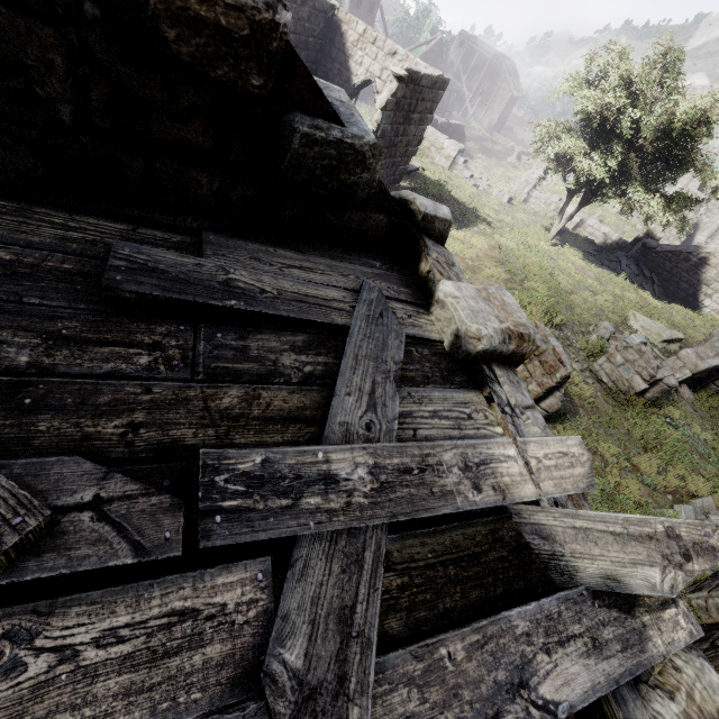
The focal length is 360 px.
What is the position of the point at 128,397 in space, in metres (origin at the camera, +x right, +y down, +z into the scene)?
(-0.99, 0.16, 1.54)

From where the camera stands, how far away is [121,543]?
44.2 inches

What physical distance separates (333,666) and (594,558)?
4.81 feet

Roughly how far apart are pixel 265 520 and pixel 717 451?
13341 mm

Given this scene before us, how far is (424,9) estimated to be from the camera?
172 feet

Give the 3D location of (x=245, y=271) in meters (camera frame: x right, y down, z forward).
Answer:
(-0.70, -0.54, 2.19)

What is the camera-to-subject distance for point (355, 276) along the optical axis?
2.76m

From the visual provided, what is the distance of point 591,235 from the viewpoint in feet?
95.0

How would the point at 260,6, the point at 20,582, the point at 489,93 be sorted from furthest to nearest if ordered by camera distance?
1. the point at 489,93
2. the point at 260,6
3. the point at 20,582

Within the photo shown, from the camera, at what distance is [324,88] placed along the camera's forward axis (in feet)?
8.60

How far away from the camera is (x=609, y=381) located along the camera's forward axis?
1051 centimetres

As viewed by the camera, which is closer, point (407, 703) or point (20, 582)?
point (20, 582)

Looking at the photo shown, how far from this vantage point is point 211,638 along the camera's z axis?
45.0 inches

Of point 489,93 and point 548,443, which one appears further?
point 489,93

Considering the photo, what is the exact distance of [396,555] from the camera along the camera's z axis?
156 cm

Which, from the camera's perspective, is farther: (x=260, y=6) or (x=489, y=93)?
(x=489, y=93)

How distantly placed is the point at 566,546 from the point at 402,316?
1.69 meters

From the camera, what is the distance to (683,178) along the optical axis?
31.4 meters

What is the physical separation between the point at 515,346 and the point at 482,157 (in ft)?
149

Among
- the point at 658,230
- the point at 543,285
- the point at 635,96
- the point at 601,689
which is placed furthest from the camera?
the point at 658,230

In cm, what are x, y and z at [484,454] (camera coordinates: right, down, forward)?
(72, 55, 206)

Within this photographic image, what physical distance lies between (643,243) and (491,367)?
92.7ft

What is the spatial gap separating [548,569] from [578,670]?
391 mm
